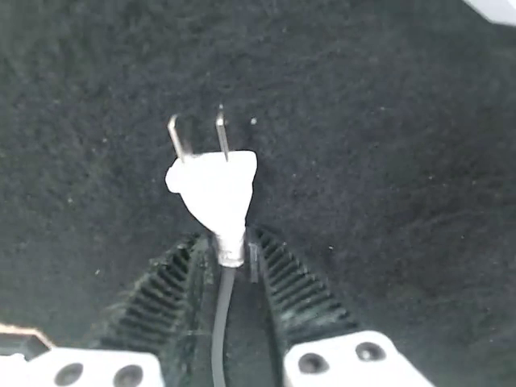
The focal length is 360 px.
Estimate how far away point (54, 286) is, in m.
0.124
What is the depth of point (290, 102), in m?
0.099
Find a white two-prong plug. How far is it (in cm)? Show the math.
Pixel: (212, 181)
Endpoints: (167, 185), (252, 190)
Apparent size = sqrt((252 - 167)^2 + (190 - 185)^2) = 85 px
Physical size: about 2.4 cm
Depth = focal length * physical size / apparent size = 360 * 2.4 / 85 = 10.2 cm
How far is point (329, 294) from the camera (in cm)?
9.1
